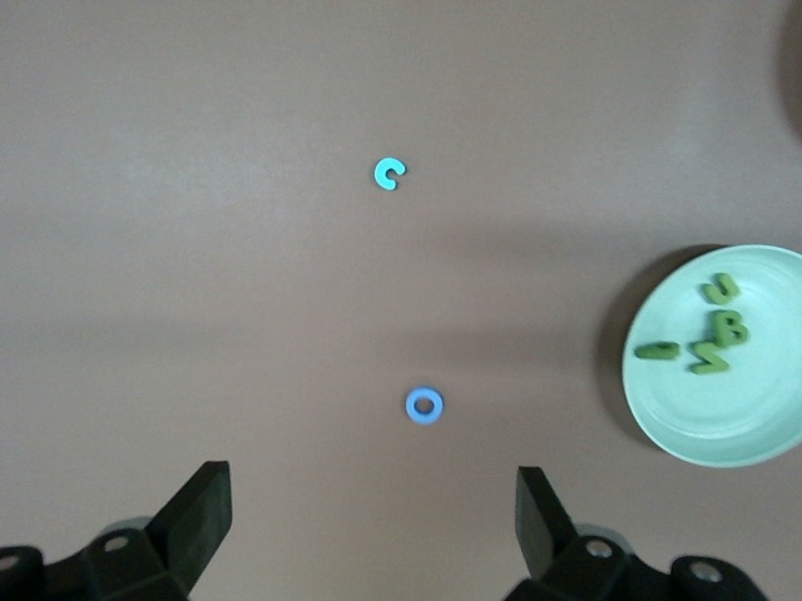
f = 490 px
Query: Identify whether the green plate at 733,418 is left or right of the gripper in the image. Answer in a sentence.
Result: For alignment with the green plate at 733,418, the direction of travel is right.
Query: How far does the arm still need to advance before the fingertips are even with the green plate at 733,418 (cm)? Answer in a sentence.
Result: Looking down the gripper's axis, the fingertips are behind the green plate at 733,418 by 28 centimeters.
